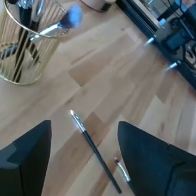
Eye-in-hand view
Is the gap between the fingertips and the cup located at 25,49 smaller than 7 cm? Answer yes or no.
no
